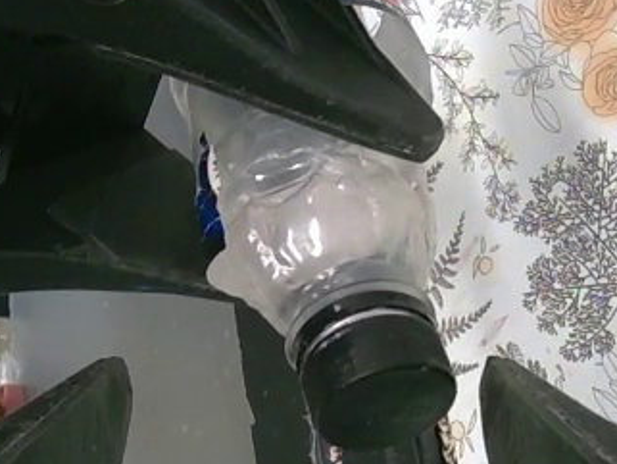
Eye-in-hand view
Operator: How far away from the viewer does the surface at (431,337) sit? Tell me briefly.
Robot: Approximately 14.7 cm.
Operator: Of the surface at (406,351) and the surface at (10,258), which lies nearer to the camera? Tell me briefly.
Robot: The nearer one is the surface at (406,351).
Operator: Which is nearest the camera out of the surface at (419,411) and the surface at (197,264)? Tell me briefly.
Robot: The surface at (419,411) is closer to the camera.
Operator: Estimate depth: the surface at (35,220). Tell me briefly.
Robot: 19.2 cm from the camera.
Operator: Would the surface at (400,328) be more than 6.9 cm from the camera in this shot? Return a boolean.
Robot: true
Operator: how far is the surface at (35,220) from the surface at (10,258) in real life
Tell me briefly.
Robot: Close to 1.3 cm.
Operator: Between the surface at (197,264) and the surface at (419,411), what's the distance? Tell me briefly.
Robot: approx 7.7 cm
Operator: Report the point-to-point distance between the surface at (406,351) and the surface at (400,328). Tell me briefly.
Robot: Somewhere around 0.5 cm.
